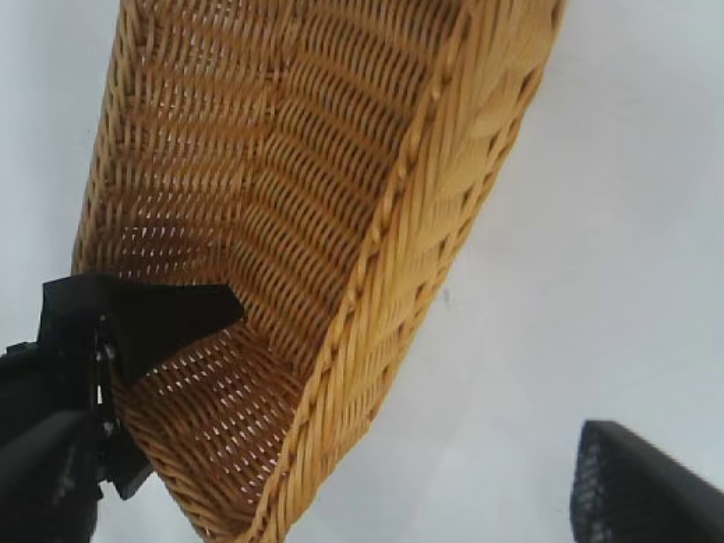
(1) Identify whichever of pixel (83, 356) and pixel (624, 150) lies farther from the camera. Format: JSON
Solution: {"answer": "pixel (83, 356)"}
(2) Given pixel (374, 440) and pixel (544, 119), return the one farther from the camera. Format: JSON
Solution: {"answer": "pixel (374, 440)"}
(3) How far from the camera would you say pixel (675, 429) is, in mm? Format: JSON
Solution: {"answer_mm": 243}
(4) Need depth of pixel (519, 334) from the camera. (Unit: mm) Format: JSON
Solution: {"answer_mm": 280}
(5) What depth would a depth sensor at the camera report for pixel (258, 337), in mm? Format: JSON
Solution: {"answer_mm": 372}
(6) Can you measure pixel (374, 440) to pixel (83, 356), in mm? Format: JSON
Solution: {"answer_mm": 136}
